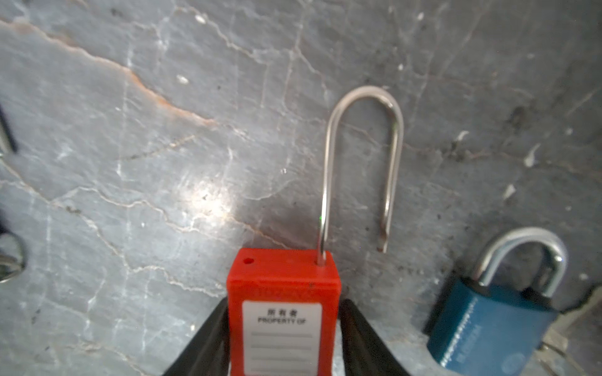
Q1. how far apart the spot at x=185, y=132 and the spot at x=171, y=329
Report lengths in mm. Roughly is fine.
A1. Somewhere around 86 mm.

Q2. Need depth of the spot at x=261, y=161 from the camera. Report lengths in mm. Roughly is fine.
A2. Around 81 mm.

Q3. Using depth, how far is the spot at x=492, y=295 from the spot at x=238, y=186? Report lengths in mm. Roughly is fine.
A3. Close to 106 mm.

